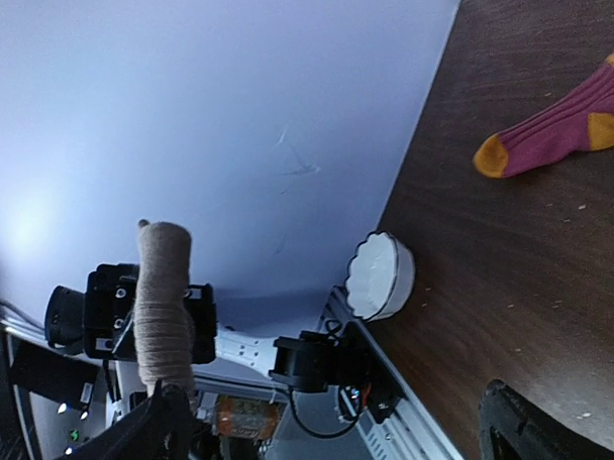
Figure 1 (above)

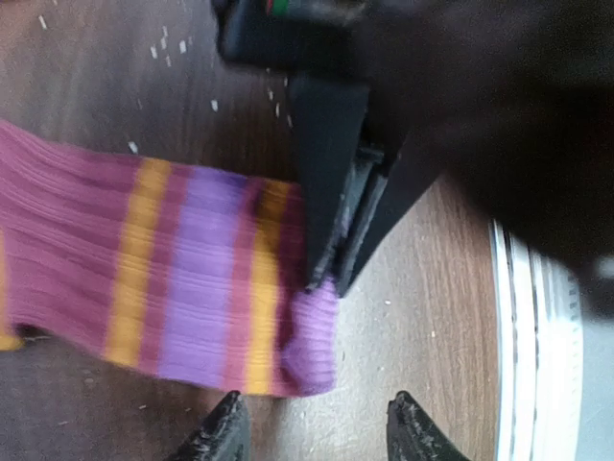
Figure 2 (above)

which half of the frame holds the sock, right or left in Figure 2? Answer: left
